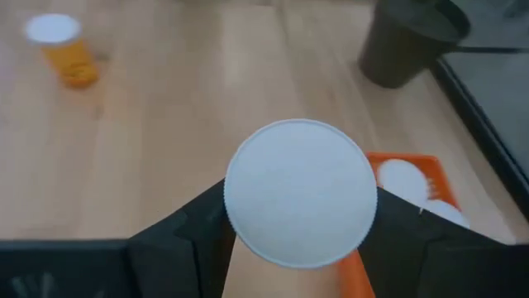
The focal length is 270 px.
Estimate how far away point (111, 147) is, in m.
0.273
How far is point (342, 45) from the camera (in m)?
0.426
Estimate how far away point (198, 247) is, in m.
0.065
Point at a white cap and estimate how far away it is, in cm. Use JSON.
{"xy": [299, 192], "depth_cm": 8.0}
